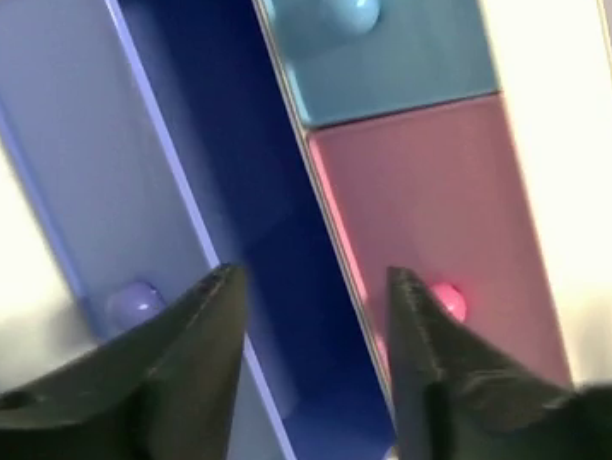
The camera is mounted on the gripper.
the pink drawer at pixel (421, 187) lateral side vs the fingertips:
right
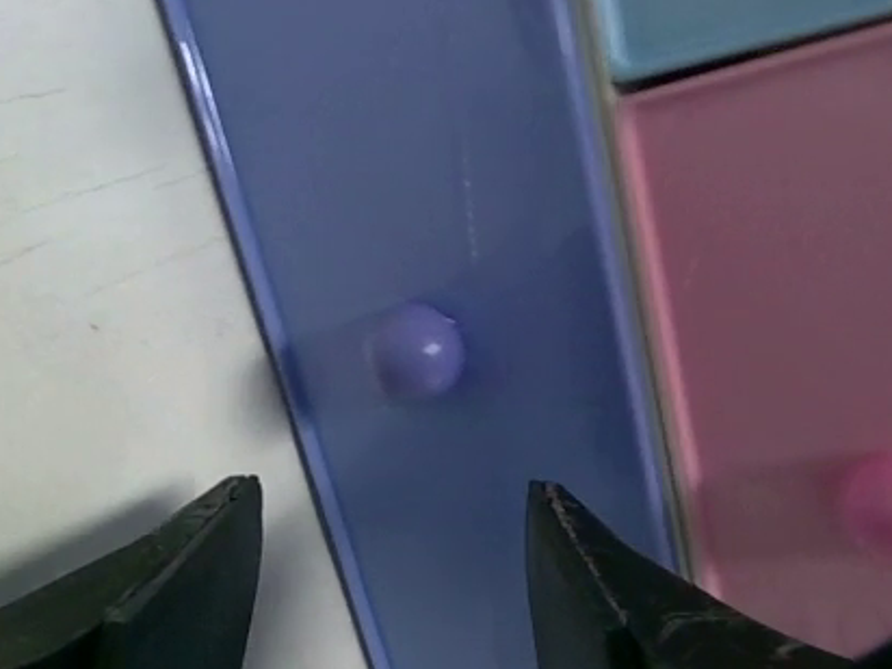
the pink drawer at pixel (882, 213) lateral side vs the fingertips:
right
